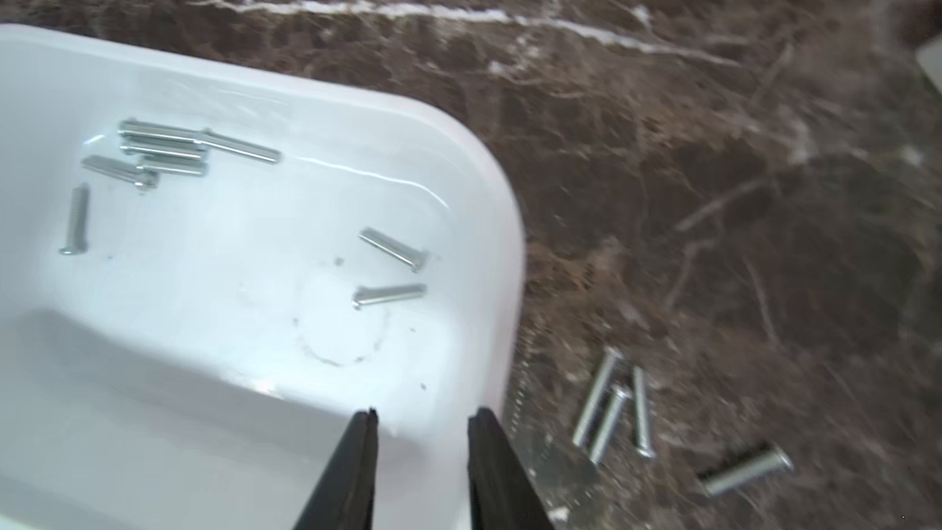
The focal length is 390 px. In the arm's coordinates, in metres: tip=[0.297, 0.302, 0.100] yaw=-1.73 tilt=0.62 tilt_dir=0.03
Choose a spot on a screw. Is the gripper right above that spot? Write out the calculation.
Screw: pixel (77, 214)
Spot straight below the gripper: (440, 361)
Error right in the picture ~ -0.193 m
Error up in the picture ~ 0.064 m
Picture right, in the arm's axes = (cos(yaw), sin(yaw)) = (cos(-1.73), sin(-1.73)) = (-0.159, -0.987)
Picture up, in the arm's axes = (-sin(yaw), cos(yaw)) = (0.987, -0.159)
Move = error right * picture right + error up * picture up = -0.193 * (-0.159, -0.987) + 0.064 * (0.987, -0.159) = (0.094, 0.180) m
Target = tip + move = (0.297, 0.302) + (0.094, 0.180) = (0.391, 0.482) m
Length of the move = sqrt(0.094**2 + 0.180**2) = 0.203 m
Lined up (within 0.02 m)? 0.203 >= 0.02, so no
